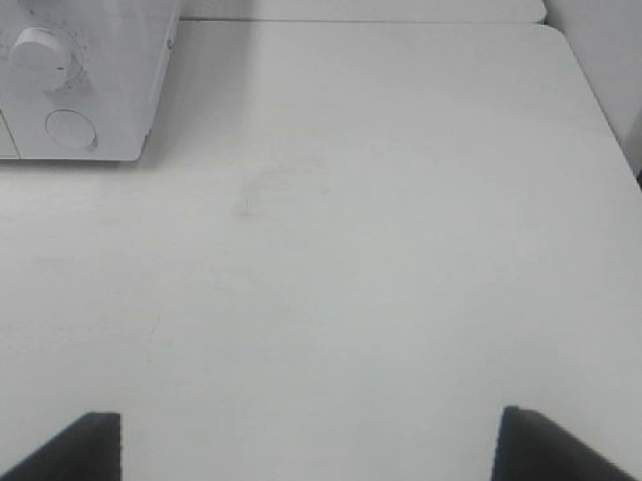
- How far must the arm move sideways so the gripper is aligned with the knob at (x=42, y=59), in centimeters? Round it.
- Looks like 16 cm to the left.
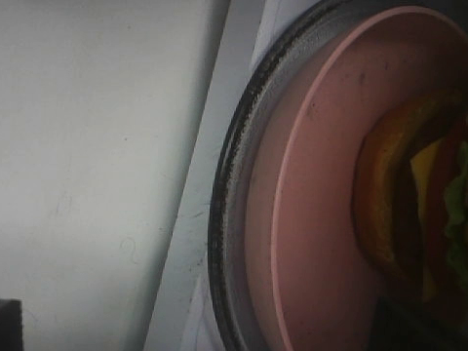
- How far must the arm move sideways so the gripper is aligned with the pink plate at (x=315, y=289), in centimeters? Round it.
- Looks like 7 cm to the right.
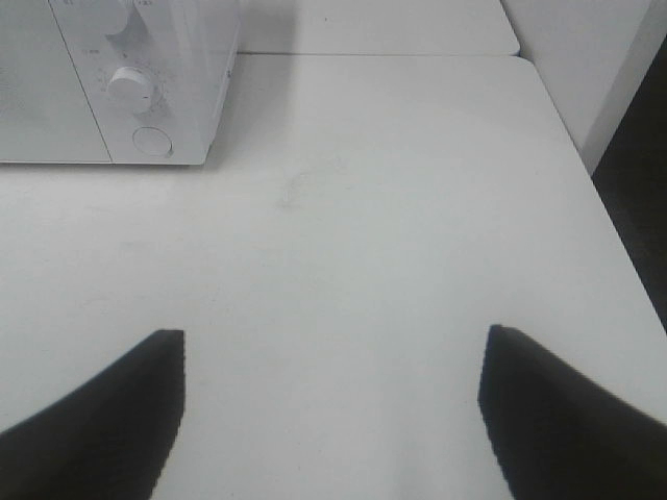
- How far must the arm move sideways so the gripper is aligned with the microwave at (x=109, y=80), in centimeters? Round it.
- Looks like 19 cm to the left.
